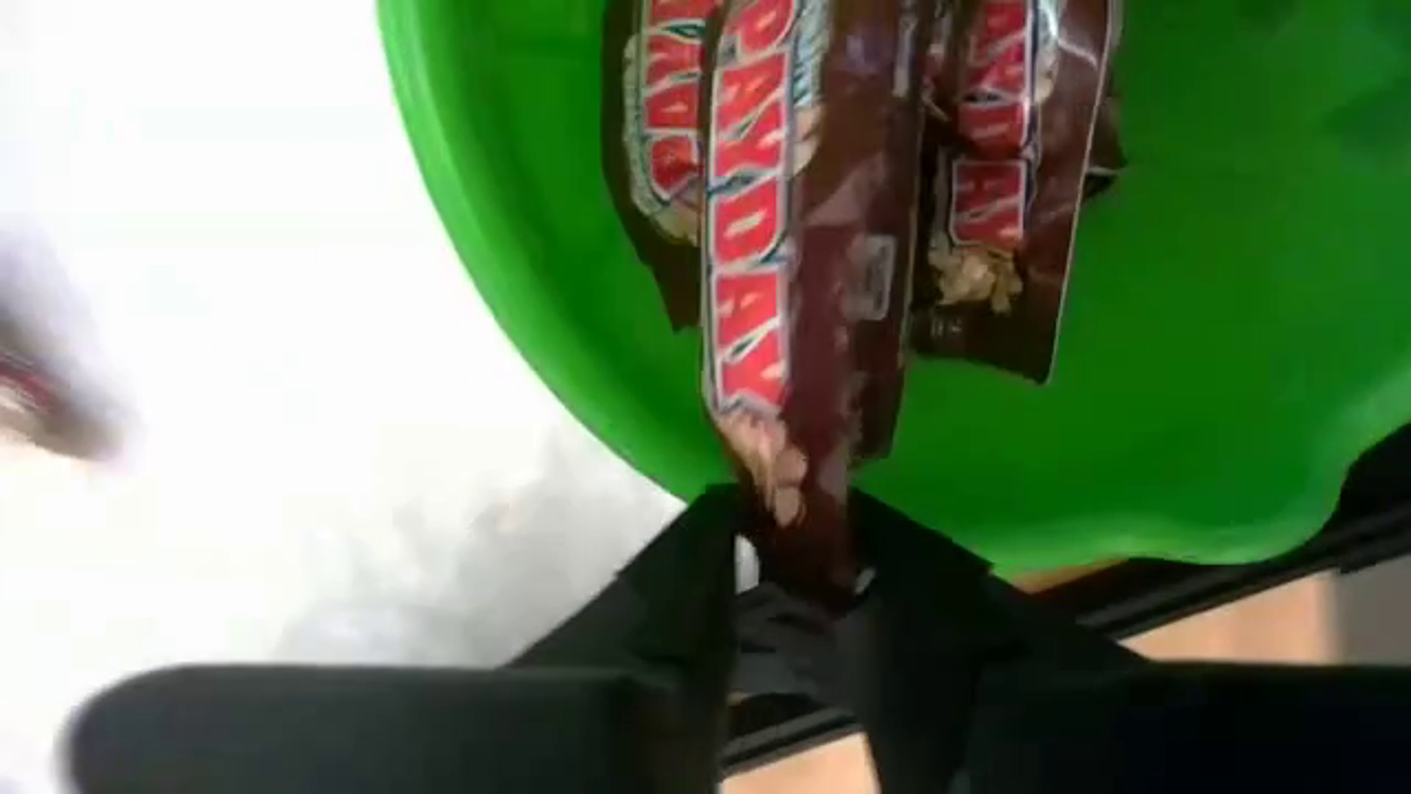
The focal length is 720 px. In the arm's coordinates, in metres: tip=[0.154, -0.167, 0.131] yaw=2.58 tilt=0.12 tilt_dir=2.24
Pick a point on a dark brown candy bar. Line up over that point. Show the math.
Dark brown candy bar: at (810, 151)
Going straight down, the gripper lands at: (696, 306)
Offset right in the image ≈ -0.002 m
Offset up in the image ≈ 0.056 m
Image right, in the arm's axes = (cos(yaw), sin(yaw)) = (cos(2.58), sin(2.58)) = (-0.846, 0.533)
Image up, in the arm's axes = (-sin(yaw), cos(yaw)) = (-0.533, -0.846)
Move = offset right × image right + offset up × image up = -0.002 × (-0.846, 0.533) + 0.056 × (-0.533, -0.846) = (-0.028, -0.048) m
Target = tip + move = (0.154, -0.167) + (-0.028, -0.048) = (0.126, -0.215) m
Length of the move = √((-0.028)² + (-0.048)²) = 0.056 m
Already lined up (within 0.02 m)? 0.056 ≥ 0.02, so no
